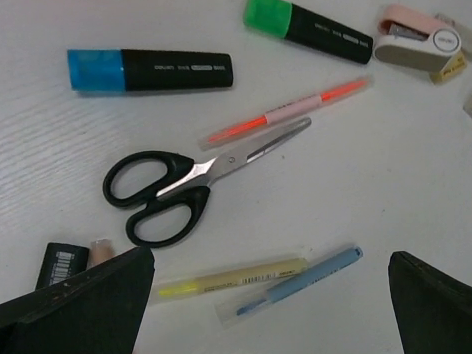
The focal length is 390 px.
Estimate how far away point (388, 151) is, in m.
0.33
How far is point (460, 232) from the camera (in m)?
0.34
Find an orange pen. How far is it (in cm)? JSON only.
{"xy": [299, 107], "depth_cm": 29.5}
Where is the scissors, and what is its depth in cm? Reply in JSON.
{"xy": [183, 186], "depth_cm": 26.7}
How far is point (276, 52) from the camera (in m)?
0.30
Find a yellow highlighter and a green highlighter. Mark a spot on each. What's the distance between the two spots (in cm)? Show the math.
Yellow highlighter: pixel (172, 291), depth ≈ 26.1 cm
Green highlighter: pixel (272, 16), depth ≈ 28.3 cm
Difference across the image ≈ 20.6 cm
Depth difference = 28.3 - 26.1 = 2.2 cm
Straight-line distance = sqrt(difference across the image^2 + depth difference^2) = sqrt(20.6^2 + 2.2^2) = 20.7 cm
